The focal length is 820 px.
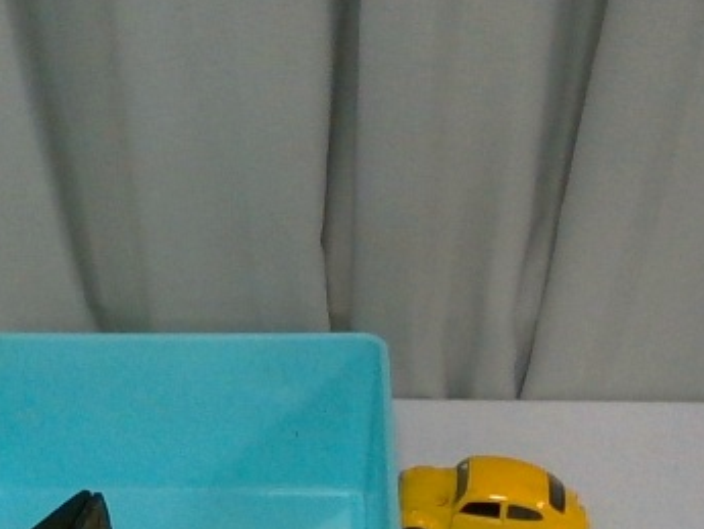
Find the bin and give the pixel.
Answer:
(160, 342)

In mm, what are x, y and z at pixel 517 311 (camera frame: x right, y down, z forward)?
(103, 30, 510)

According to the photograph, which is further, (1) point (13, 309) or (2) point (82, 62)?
(1) point (13, 309)

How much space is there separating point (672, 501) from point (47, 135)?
15.97 inches

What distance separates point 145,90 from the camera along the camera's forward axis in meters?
0.429

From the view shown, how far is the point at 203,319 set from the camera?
1.658 feet

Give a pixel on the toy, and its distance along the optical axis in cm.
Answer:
[496, 509], 40.5 cm

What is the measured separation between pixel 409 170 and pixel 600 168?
0.103 m

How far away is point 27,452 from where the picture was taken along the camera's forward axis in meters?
0.447

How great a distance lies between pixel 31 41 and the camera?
423 millimetres

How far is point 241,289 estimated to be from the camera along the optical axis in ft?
1.611

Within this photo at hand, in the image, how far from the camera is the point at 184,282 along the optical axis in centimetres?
49.1

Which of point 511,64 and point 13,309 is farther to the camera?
point 13,309

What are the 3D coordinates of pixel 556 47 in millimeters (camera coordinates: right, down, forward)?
(105, -111, 428)

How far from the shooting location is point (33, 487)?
1.499 feet

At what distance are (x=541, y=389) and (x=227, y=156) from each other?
10.08 inches

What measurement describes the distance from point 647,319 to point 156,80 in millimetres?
321

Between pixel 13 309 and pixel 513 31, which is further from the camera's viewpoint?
pixel 13 309

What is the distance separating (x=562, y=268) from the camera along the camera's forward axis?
48.1cm
